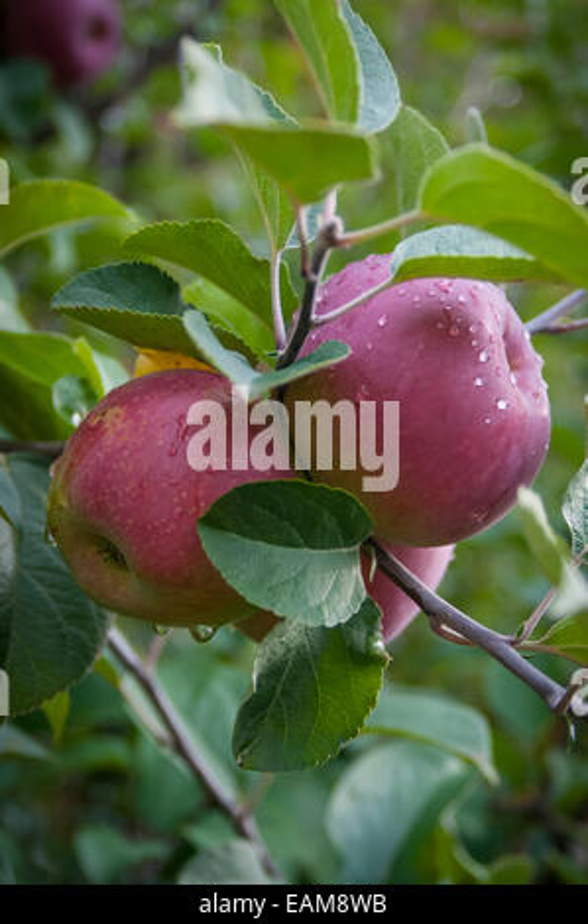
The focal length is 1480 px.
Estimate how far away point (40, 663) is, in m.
0.438
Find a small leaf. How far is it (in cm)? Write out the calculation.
Location: (309, 693)
Edge pixels: (246, 767), (378, 610)
Apparent span = √((378 − 246)² + (767 − 610)²) = 205 px
Actual span ≈ 5.5 cm
Distance = focal length × actual span ÷ apparent span = 1480 × 5.5 ÷ 205 = 39.7 cm
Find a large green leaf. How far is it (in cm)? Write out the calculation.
Location: (270, 132)
Edge pixels: (185, 75), (368, 177)
Apparent span = √((368 − 185)² + (177 − 75)²) = 210 px
Actual span ≈ 4.6 cm
Distance = focal length × actual span ÷ apparent span = 1480 × 4.6 ÷ 210 = 32.4 cm
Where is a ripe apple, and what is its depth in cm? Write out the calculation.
Location: (437, 398)
Edge pixels: (382, 256), (482, 527)
Apparent span = √((482 − 382)² + (527 − 256)²) = 289 px
Actual span ≈ 7.6 cm
Distance = focal length × actual span ÷ apparent span = 1480 × 7.6 ÷ 289 = 38.9 cm
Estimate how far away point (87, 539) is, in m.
0.403
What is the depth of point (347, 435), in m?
0.385
